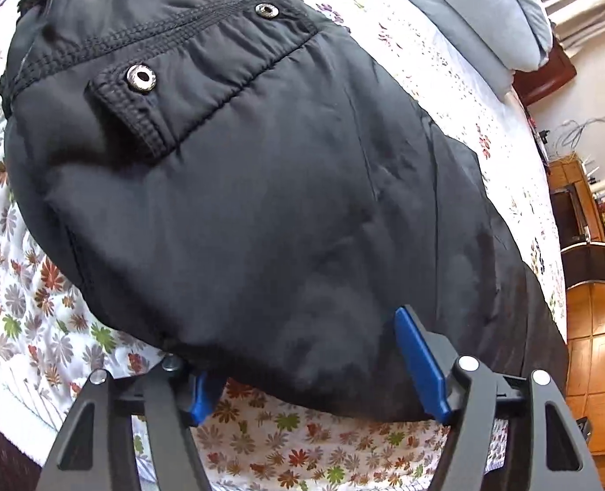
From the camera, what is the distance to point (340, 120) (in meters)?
0.10

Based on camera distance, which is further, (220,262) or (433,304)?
(433,304)

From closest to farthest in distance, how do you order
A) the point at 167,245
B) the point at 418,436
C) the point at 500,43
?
the point at 167,245 → the point at 418,436 → the point at 500,43

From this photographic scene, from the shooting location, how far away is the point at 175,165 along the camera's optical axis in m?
0.07

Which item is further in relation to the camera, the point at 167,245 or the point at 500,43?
the point at 500,43

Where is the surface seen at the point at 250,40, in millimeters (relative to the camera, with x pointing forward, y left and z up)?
(87, 23, 83)

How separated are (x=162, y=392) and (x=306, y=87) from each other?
117mm

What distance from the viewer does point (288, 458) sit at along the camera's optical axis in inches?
4.59

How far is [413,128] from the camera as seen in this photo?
136mm

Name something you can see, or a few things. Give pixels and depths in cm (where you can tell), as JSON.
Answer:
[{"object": "flap pocket", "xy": [141, 103], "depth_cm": 6.6}, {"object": "flower-printed quilt", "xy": [22, 280]}, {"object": "grey-blue pillow", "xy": [487, 10]}]

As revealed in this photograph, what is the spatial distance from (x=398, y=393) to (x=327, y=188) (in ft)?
0.32

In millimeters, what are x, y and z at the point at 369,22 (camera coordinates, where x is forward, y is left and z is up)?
(317, -100, 357)

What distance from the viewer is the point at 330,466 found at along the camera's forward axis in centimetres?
12.6

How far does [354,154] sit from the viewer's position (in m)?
0.11

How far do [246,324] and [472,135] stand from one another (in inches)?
19.95

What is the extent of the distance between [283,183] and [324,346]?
0.06 m

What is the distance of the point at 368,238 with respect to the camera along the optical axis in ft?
0.36

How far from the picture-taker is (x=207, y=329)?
0.222 feet
